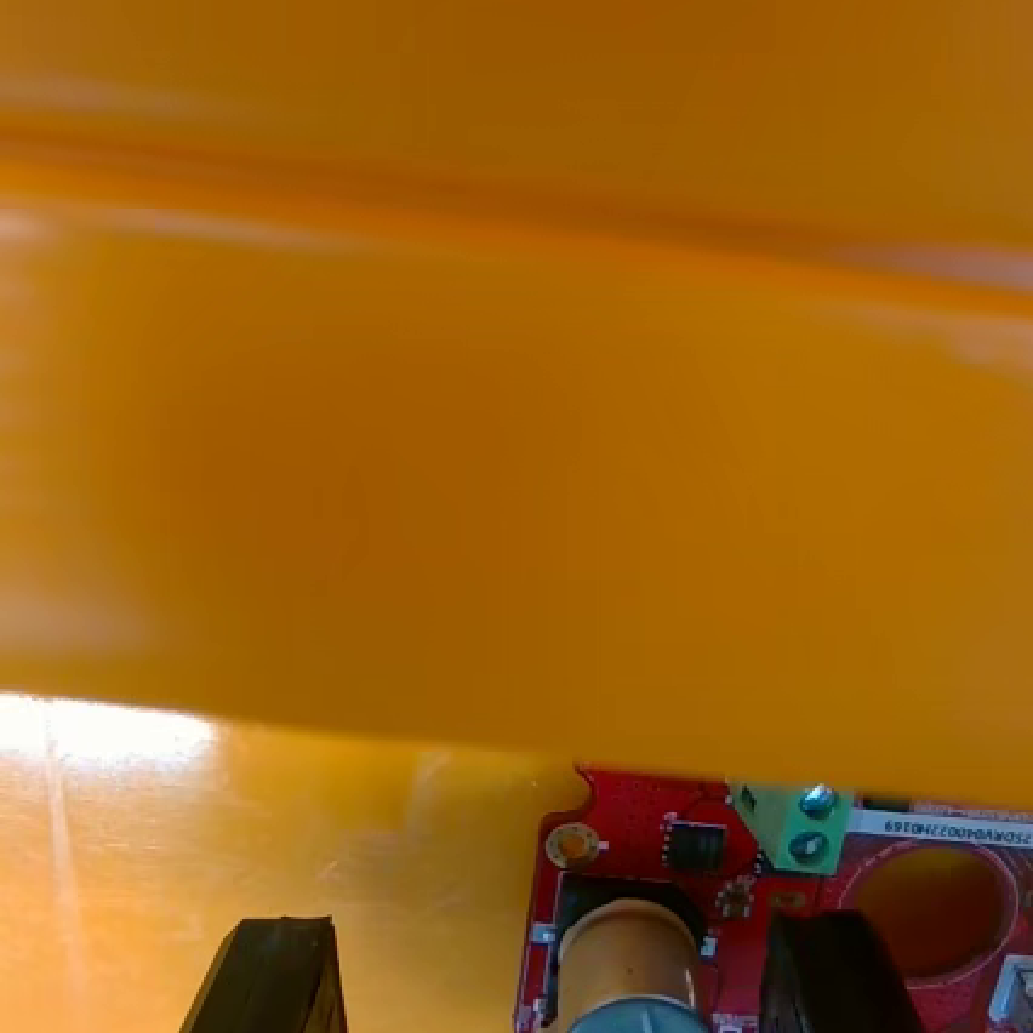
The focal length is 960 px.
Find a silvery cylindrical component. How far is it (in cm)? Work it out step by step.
Position in the image: (629, 1000)
Opposite edges: (558, 1009), (697, 1009)
Size in pixels = 697 - 558 = 139 px
Actual size ≈ 1.4 cm
Depth = focal length · actual size / size in pixels = 960 · 1.4 / 139 = 9.7 cm
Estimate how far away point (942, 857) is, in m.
0.109
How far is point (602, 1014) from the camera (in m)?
0.094
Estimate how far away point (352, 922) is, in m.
0.122
